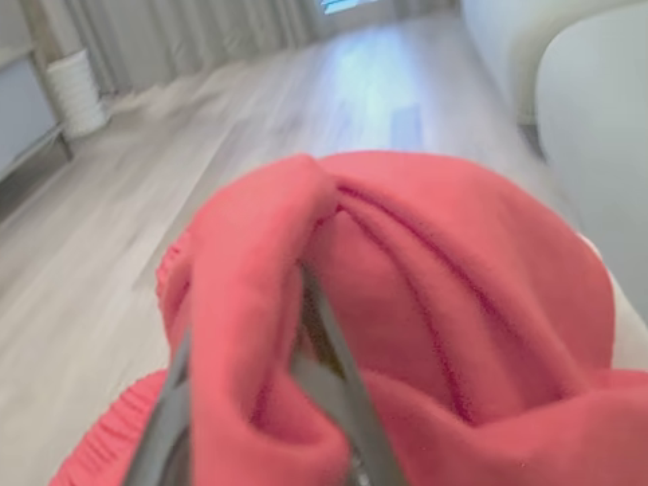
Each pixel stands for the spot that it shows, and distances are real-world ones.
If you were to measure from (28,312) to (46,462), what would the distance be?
0.600 metres

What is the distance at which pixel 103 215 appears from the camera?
2054 millimetres

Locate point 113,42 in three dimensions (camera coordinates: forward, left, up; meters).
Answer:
(3.504, 1.163, 1.112)

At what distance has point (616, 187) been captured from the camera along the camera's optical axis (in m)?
0.877

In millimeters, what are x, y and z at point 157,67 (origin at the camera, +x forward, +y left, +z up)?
(3562, 927, 978)

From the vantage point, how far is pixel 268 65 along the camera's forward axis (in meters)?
3.232

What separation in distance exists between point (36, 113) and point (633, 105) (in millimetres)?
2234

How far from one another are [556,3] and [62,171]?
6.471 feet

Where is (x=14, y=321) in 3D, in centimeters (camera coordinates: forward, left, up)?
(157.9, 77.6, -19.7)

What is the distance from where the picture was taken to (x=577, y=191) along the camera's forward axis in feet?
3.630

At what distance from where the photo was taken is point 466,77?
2296 millimetres

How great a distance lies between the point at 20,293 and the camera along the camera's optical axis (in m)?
1.709

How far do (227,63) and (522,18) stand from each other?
2.323 m

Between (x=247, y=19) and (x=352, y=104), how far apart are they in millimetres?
1351

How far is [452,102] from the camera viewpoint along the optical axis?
212.1 centimetres

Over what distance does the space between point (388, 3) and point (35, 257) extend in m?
2.278

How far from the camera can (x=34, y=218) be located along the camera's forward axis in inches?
86.55

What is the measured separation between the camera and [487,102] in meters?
2.041
